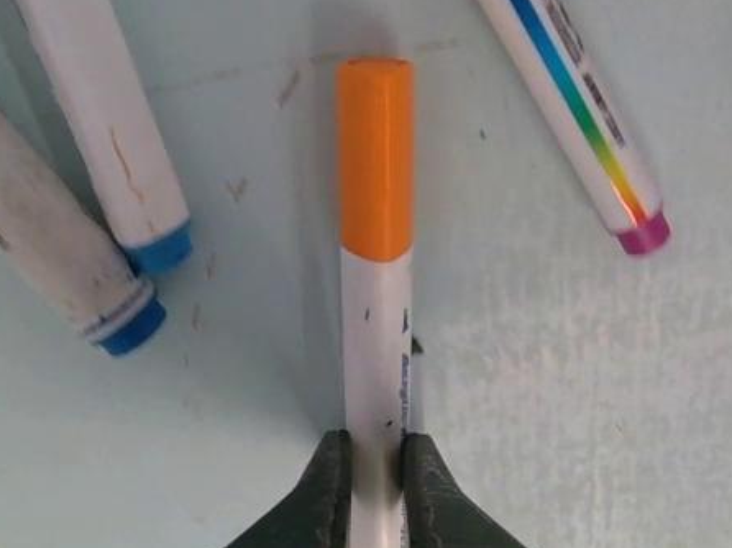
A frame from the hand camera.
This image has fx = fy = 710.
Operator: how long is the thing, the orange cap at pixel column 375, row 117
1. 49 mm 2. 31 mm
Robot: 2.
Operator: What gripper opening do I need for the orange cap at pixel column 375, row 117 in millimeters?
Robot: 12 mm.
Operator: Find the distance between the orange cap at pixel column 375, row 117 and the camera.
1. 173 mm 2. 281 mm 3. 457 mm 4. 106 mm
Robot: 4.
